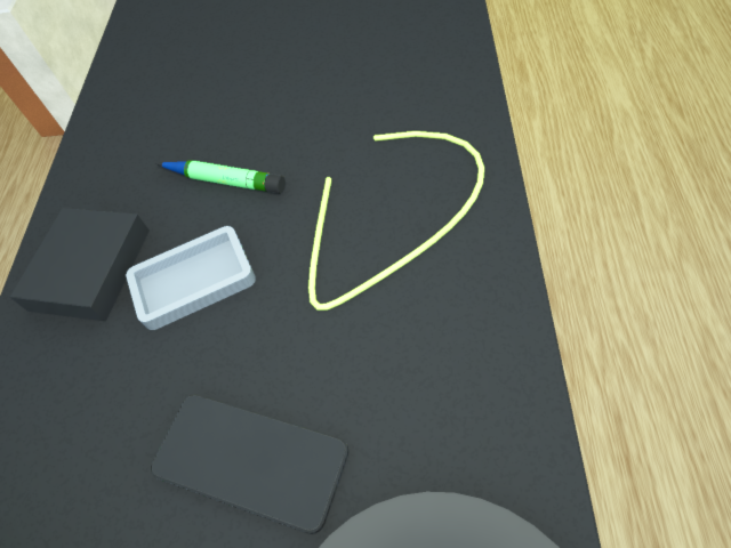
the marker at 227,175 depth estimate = 57.0 centimeters
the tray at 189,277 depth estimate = 52.4 centimeters
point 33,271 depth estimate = 51.9 centimeters
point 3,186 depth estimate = 190.3 centimeters
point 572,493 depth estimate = 39.0 centimeters
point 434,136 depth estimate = 58.2 centimeters
